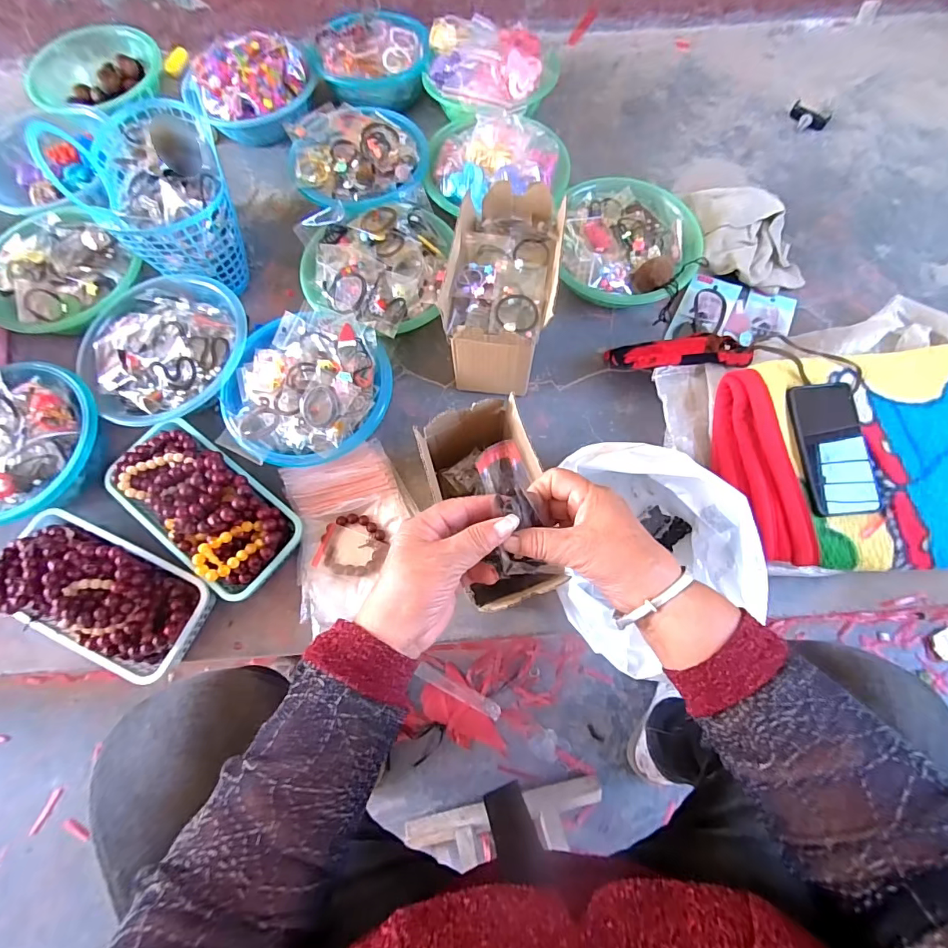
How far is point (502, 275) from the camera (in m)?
0.569
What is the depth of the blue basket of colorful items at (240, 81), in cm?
81.8
